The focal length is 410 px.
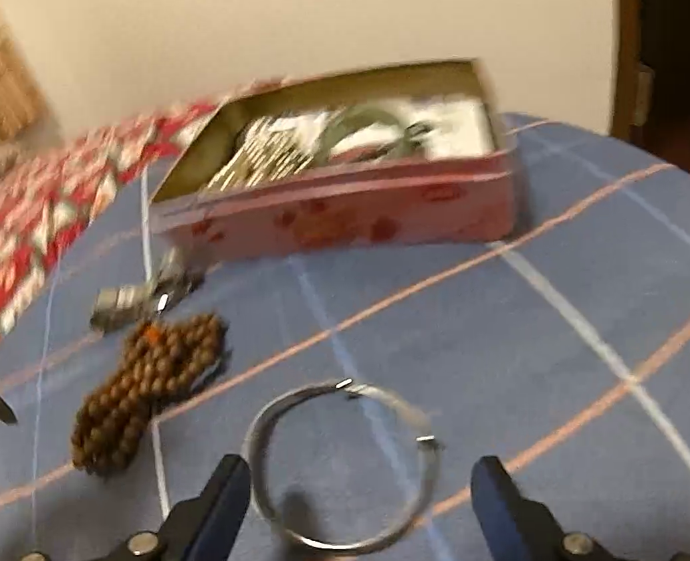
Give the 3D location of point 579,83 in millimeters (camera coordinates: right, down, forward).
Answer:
(685, -635, 992)

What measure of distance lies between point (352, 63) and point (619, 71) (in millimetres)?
879

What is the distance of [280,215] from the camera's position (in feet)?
0.665

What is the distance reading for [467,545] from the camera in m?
0.100

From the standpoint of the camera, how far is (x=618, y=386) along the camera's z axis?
0.123 metres

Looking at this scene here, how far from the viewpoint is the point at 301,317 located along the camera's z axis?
0.187 meters

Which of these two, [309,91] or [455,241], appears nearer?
[455,241]

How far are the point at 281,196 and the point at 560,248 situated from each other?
13.6 cm

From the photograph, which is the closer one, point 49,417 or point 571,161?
point 49,417

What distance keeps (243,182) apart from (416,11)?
1200mm

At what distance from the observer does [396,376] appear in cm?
15.2

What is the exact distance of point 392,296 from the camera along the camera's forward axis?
0.183m

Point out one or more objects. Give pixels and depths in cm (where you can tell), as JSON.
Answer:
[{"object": "tin", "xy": [348, 213], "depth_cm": 19.7}, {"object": "silver hoop", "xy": [344, 467]}, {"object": "watch", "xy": [140, 297], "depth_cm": 21.9}]

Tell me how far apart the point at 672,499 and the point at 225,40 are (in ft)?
5.975

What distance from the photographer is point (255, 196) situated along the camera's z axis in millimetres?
196

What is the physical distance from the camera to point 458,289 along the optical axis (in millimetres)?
177

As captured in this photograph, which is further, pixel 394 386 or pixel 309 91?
pixel 309 91

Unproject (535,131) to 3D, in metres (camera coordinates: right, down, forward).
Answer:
(0.131, -0.111, 0.256)
